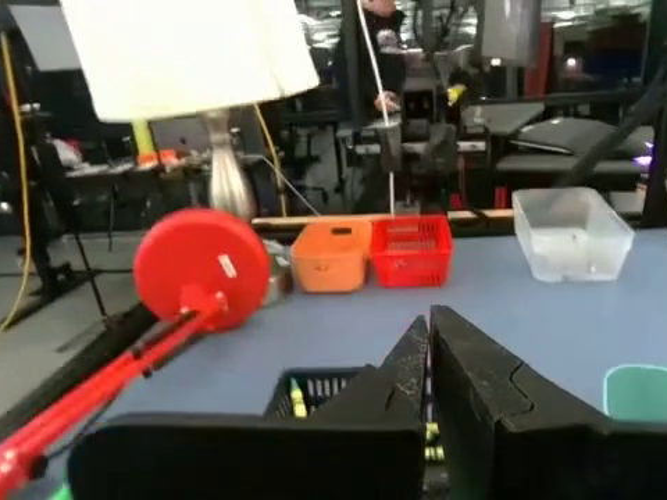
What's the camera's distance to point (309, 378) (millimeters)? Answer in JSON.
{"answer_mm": 364}
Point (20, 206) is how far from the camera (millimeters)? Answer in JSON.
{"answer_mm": 2177}
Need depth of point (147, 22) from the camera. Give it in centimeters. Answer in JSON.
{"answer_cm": 43.7}
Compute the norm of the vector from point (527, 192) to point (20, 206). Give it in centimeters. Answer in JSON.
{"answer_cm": 227.3}
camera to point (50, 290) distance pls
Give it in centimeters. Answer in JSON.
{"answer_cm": 276.1}
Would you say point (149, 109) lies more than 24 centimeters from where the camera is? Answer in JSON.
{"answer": true}
